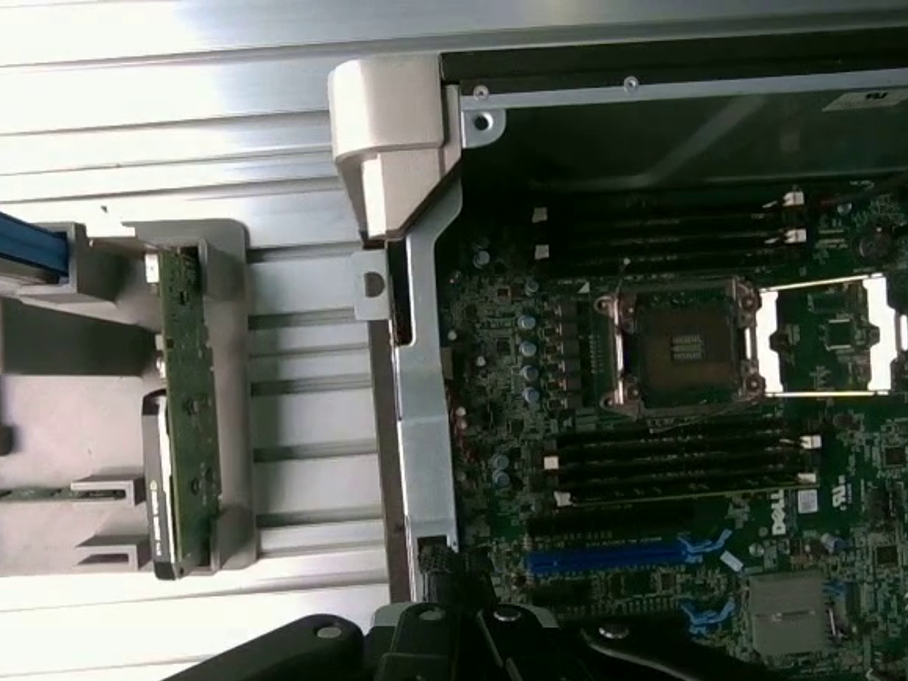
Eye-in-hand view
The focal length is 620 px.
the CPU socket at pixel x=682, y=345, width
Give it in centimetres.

~8.3 cm

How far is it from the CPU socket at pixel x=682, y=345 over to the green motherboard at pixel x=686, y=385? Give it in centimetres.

~2.3 cm

